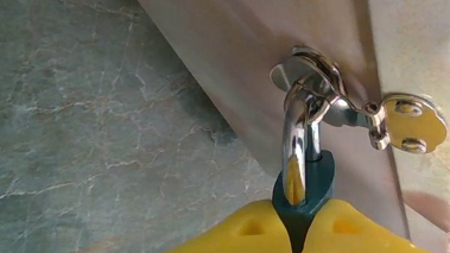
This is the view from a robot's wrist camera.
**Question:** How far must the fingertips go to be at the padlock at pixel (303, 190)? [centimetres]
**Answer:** 1.2 centimetres away.

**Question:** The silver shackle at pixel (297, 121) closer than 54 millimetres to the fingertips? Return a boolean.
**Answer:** True

